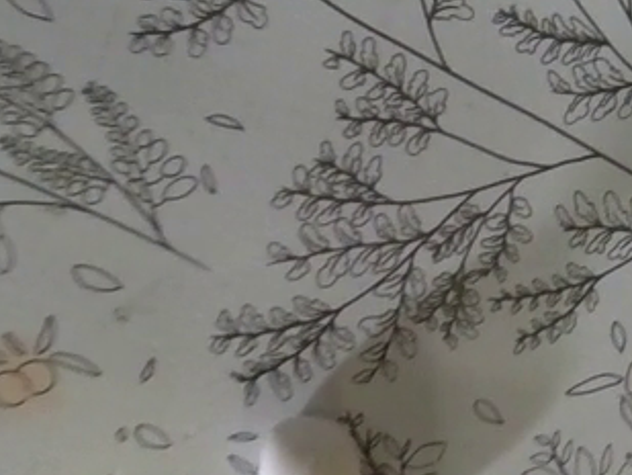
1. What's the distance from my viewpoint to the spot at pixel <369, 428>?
118 mm.
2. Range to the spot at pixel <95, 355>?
109 mm.
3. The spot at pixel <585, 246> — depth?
122 mm.
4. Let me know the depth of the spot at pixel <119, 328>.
109 mm.
